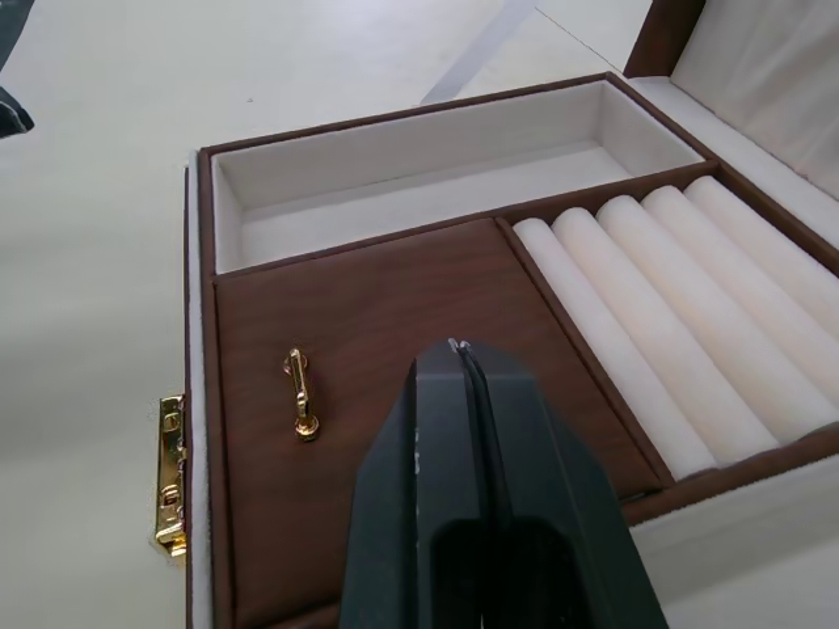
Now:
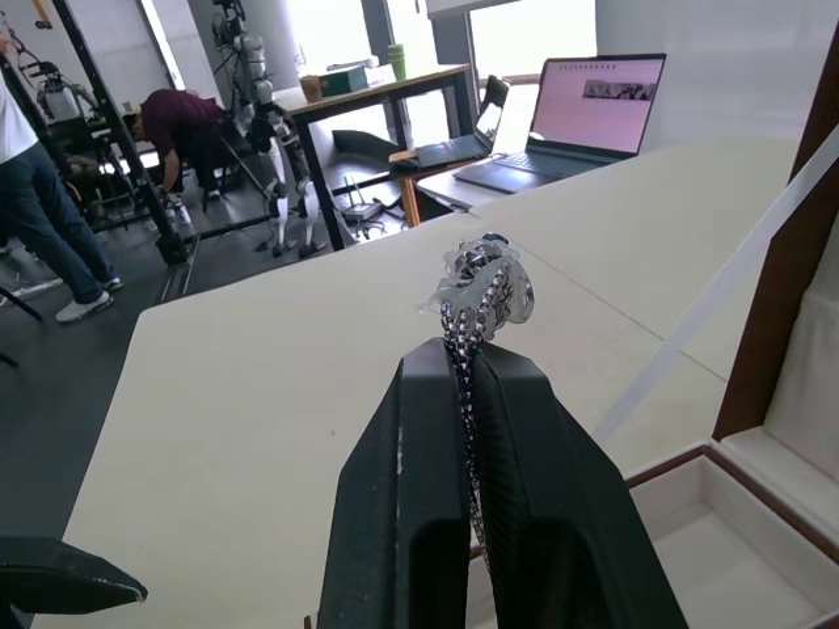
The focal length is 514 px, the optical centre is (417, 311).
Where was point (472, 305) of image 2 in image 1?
moved
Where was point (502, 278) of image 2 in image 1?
moved
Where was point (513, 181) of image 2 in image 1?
out of view
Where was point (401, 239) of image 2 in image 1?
out of view
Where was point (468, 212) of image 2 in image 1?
out of view
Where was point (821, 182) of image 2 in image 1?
out of view
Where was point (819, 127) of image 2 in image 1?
out of view
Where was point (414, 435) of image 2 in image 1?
on the gripper
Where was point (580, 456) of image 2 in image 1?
on the gripper
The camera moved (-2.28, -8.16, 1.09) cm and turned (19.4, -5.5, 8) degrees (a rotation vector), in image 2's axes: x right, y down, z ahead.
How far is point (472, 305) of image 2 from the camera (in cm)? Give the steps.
Same point in image 1: it moved, so can't triangulate
Depth by eye ≈ 10.1 cm
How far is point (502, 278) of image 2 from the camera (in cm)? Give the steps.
Same point in image 1: it moved, so can't triangulate
Depth by eye ≈ 10.8 cm
